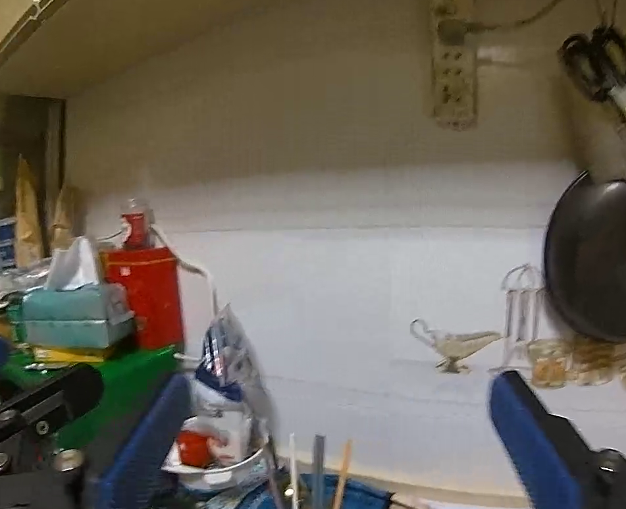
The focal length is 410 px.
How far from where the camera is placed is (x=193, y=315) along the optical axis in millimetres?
777

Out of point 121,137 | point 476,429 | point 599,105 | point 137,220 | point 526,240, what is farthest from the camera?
point 121,137

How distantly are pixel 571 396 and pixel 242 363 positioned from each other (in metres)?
0.520

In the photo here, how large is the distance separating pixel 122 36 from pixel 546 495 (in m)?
0.846

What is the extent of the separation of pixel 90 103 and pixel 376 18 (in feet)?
2.471

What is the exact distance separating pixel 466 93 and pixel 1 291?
98.6 cm

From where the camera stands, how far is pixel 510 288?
0.507 m

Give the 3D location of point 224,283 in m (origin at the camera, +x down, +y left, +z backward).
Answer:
(0.052, 0.161, -0.730)

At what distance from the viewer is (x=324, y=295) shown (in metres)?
0.639

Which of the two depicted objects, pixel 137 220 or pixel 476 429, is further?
pixel 137 220

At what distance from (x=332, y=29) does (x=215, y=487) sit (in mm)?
753

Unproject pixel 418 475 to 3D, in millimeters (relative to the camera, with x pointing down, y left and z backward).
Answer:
(375, -175, -599)

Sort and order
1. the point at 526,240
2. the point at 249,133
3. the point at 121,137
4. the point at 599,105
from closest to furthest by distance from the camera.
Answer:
the point at 599,105, the point at 526,240, the point at 249,133, the point at 121,137

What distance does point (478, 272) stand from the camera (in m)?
0.526

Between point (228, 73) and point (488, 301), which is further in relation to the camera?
point (228, 73)

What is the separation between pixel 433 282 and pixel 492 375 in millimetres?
164

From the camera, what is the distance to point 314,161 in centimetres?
61.8

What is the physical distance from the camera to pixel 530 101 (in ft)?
1.509

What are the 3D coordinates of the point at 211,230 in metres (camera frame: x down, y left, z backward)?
(-0.045, 0.186, -0.729)

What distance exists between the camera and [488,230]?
51.2 cm

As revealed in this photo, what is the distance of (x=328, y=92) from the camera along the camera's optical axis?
0.592m

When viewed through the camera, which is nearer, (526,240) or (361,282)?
(526,240)

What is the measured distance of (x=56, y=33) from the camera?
21.48 inches
